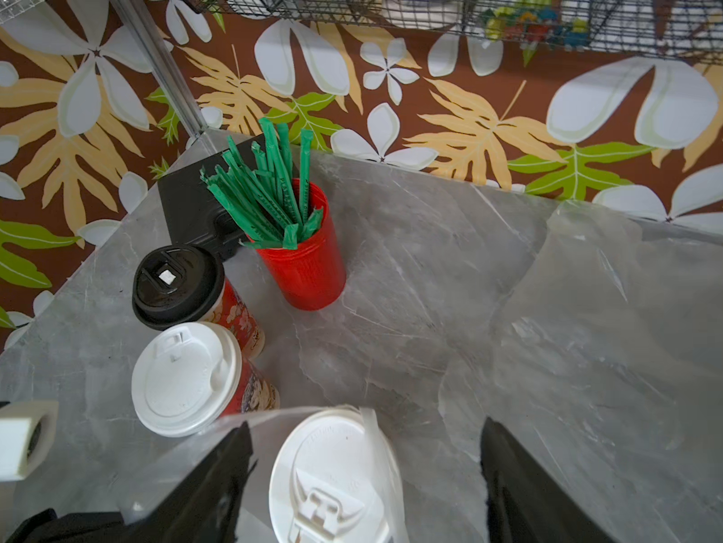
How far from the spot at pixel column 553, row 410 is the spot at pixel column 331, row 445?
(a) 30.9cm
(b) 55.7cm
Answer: a
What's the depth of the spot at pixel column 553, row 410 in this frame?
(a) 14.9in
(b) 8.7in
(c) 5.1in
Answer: a
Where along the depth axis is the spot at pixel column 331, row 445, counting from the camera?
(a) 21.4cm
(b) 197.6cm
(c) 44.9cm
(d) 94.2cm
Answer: a
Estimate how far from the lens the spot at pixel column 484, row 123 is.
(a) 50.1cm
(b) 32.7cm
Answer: a
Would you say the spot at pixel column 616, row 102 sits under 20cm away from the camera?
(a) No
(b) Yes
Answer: a
